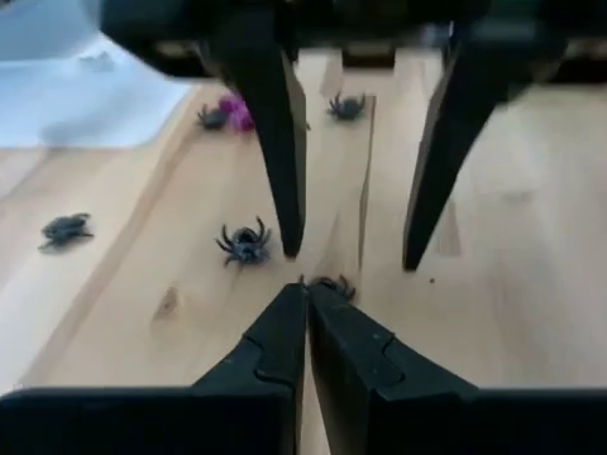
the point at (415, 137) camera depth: 26 cm
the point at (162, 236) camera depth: 21 cm
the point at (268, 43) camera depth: 13 cm
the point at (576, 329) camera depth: 16 cm
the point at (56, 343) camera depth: 17 cm
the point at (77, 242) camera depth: 21 cm
